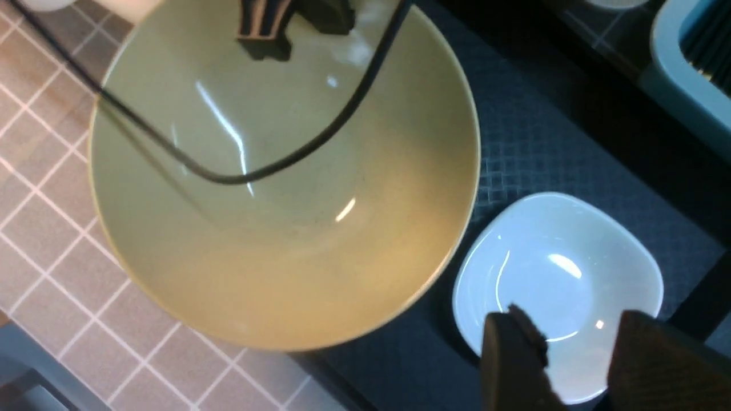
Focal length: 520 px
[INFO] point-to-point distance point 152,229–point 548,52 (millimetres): 309
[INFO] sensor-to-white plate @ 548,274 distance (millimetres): 378
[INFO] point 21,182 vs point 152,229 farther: point 21,182
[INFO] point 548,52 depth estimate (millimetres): 392
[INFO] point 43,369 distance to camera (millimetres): 577
